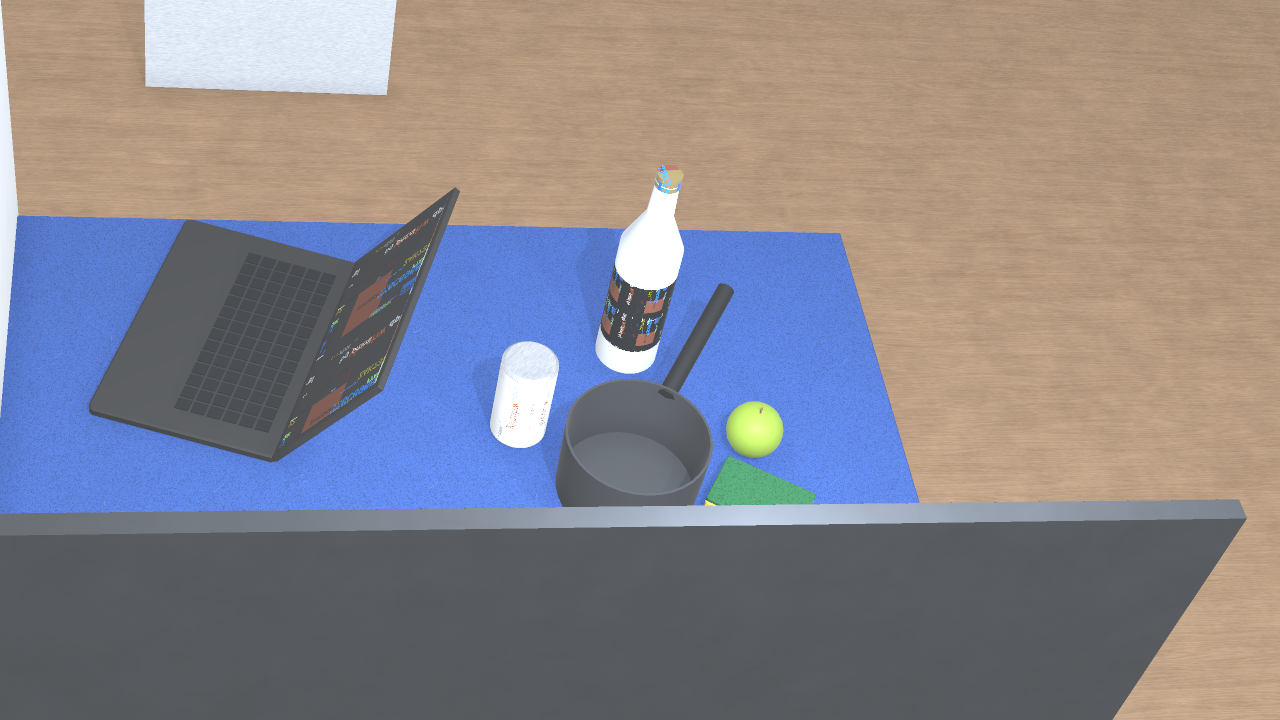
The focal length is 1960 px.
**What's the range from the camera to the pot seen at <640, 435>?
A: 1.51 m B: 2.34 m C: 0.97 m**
B

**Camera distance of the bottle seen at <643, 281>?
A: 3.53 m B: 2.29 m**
B

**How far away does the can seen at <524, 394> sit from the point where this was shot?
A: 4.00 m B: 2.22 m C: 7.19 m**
B

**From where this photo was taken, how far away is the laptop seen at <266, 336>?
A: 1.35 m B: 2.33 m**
B

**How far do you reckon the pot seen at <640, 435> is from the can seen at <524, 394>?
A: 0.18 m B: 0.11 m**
A

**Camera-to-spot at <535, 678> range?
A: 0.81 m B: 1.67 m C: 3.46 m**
B

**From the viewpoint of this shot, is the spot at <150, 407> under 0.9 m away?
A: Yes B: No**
B

